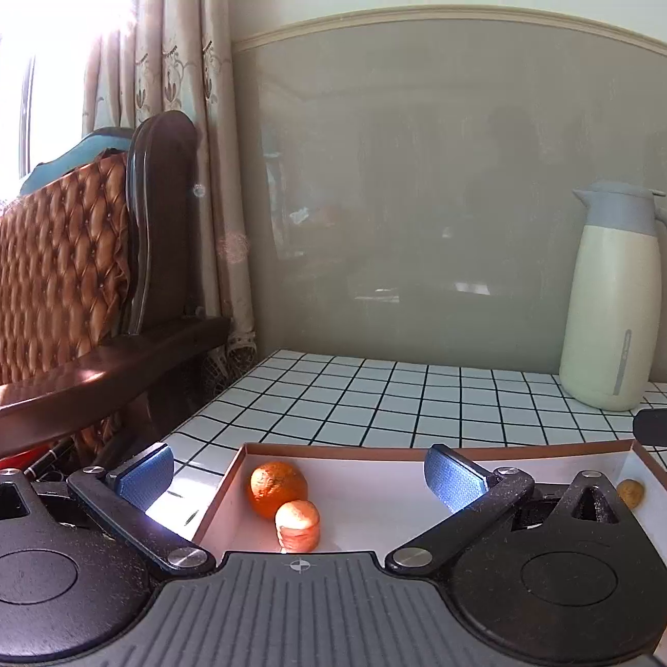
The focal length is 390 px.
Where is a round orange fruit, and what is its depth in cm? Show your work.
Pixel: (276, 483)
Edge pixels: (250, 502), (300, 472)
Span in pixels = √((300 - 250)² + (502 - 472)²) = 58 px
True span ≈ 4.0 cm
Distance from the camera = focal length × true span / span in pixels = 390 × 4.0 / 58 = 26.9 cm
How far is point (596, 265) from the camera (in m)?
0.337
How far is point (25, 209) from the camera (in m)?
0.586
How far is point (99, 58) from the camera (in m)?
0.517
